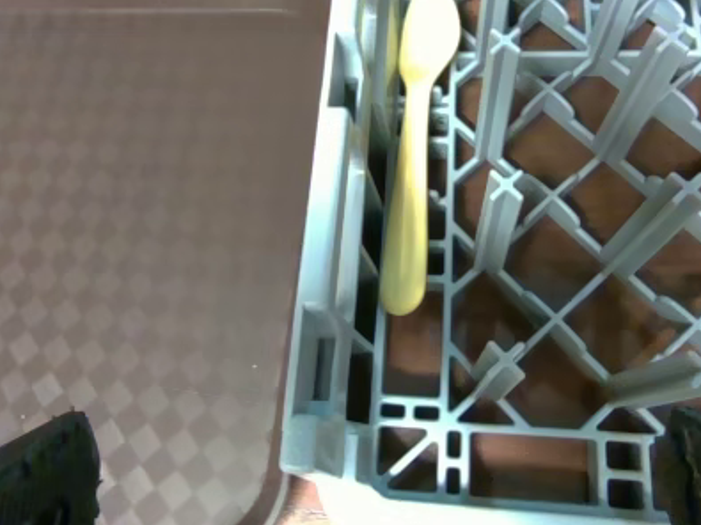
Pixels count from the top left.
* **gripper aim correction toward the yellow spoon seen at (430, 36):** 3 centimeters right / 5 centimeters up
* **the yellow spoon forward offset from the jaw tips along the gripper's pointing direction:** 21 centimeters
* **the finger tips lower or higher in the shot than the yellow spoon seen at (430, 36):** lower
